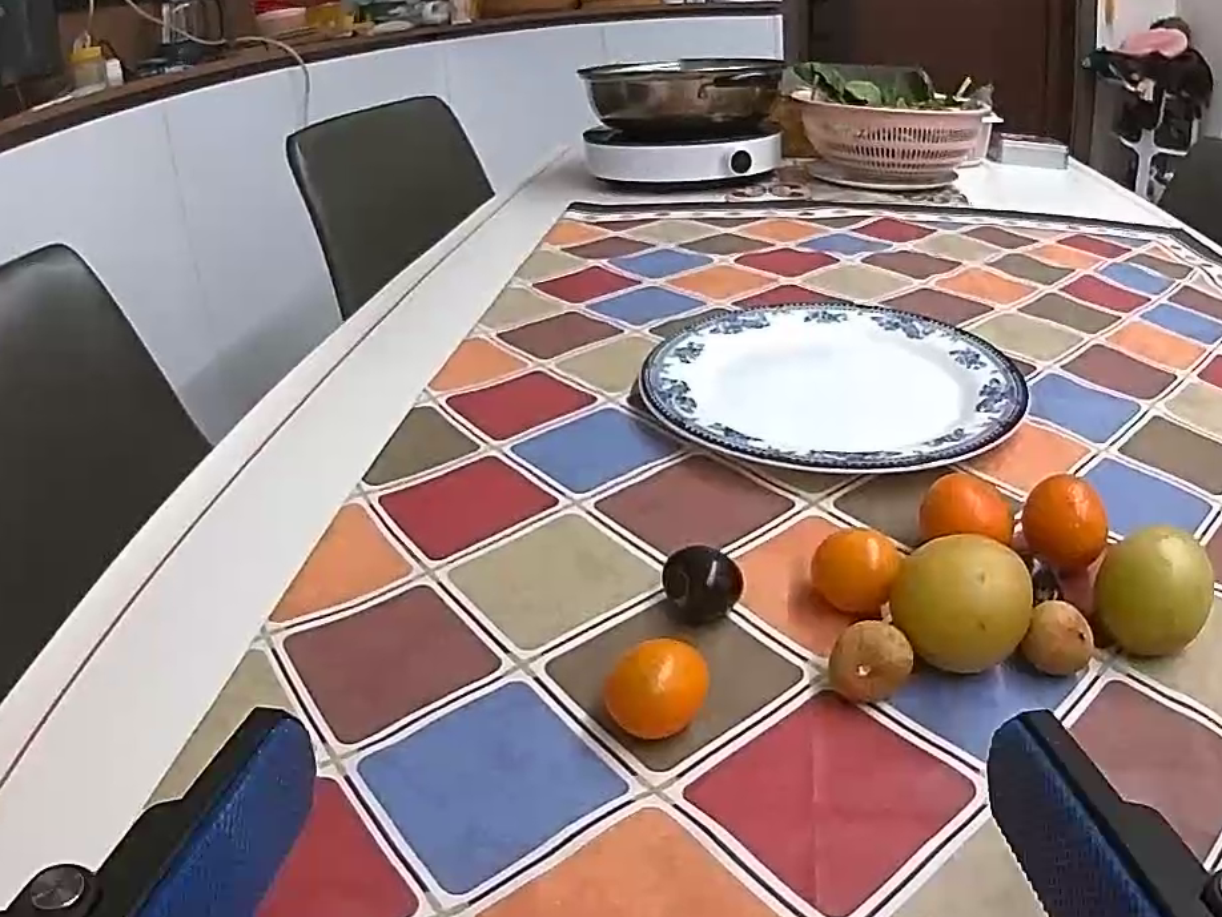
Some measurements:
(1) Splitting the picture with one vertical line so the small brown round fruit located at (871, 658) and the small orange fruit located at (656, 687) land on different sides, which side gets the small orange fruit located at (656, 687): left or right?
Solution: left
(2) If you read the photo like a line of Hebrew text, does the small brown round fruit located at (871, 658) come after or before the middle?
Solution: before
